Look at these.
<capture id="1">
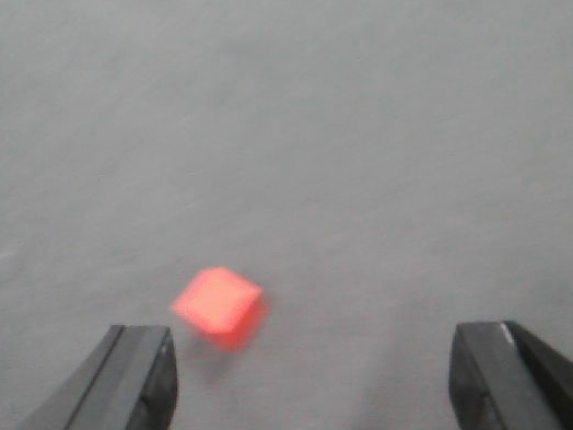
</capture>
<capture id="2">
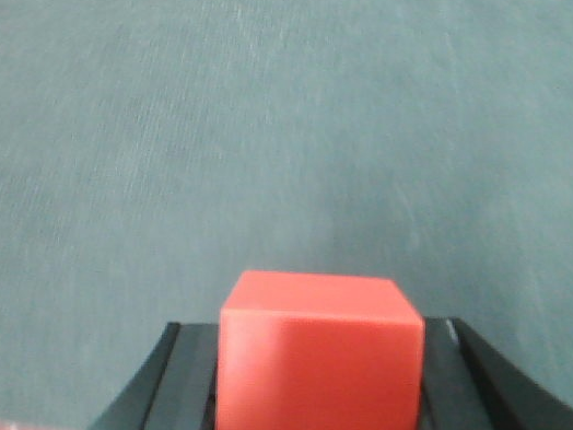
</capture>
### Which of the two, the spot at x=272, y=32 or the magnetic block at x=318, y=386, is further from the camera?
spot at x=272, y=32

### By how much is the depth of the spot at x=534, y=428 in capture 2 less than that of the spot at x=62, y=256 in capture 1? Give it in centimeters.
34.2

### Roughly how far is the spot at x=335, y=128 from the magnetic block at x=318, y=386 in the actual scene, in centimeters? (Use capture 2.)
20.7

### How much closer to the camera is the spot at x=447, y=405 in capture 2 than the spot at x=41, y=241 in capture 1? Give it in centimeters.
34.3

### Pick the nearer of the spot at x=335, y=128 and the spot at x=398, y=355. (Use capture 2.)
spot at x=398, y=355

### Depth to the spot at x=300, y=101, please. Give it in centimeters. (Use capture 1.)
49.1

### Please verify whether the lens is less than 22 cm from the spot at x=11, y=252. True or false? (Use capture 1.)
false

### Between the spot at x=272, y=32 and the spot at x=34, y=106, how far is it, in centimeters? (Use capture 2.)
13.0

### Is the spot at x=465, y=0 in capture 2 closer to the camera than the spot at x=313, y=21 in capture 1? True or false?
true

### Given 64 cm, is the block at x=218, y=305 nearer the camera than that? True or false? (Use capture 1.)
true

